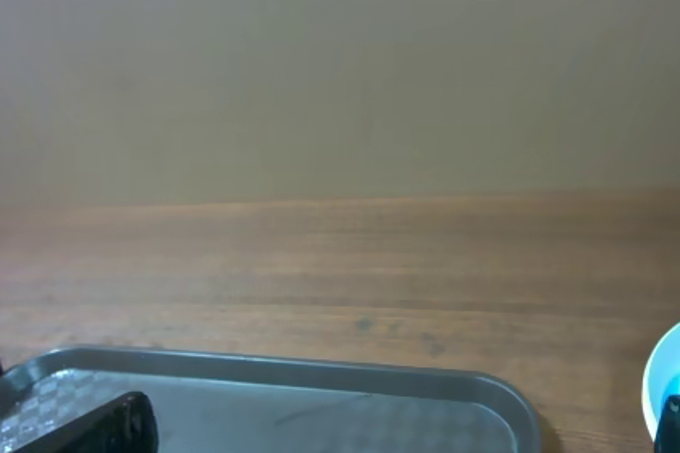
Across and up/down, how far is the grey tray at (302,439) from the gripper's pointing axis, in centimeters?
Left: 6.6 cm / down: 18.4 cm.
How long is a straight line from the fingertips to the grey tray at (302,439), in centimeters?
25.8 cm.
